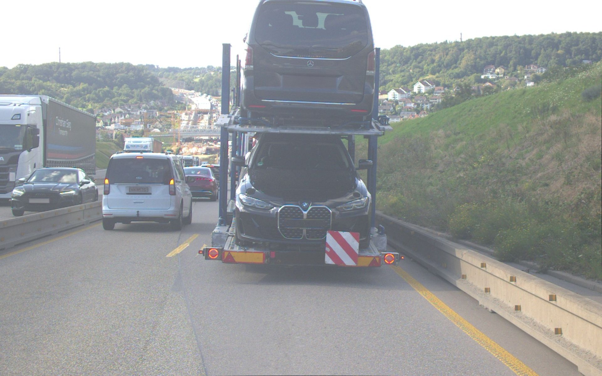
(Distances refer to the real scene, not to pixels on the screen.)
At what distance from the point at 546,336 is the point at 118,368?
370cm

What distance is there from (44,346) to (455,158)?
4689cm

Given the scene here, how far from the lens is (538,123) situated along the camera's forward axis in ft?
161

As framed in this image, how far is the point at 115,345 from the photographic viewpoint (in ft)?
30.2

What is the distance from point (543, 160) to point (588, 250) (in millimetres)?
23103

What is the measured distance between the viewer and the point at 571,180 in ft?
99.8

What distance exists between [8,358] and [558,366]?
4404mm

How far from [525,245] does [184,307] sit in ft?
24.9

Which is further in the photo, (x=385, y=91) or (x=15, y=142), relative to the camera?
(x=15, y=142)

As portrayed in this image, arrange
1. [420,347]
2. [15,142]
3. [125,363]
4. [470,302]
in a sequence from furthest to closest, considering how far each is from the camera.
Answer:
[15,142] > [470,302] > [420,347] > [125,363]

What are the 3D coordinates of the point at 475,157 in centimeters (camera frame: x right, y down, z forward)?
(796, -118, 4835)

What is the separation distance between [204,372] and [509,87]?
59769 millimetres

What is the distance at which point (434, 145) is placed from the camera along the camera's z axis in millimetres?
62503

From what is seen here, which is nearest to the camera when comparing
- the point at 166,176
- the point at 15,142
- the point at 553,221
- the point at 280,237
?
the point at 280,237

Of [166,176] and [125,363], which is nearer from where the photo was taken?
[125,363]

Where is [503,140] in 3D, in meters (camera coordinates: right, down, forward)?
(9.41, -2.00, 49.50)

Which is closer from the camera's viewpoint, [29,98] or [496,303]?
[496,303]

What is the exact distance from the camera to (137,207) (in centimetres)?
2394

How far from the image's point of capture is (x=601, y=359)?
308 inches

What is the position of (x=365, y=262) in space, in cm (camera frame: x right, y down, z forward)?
(83, 97, 1346)

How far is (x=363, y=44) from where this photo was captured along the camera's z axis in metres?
14.1

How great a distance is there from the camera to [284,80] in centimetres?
1416

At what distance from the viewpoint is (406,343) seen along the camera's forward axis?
954 centimetres
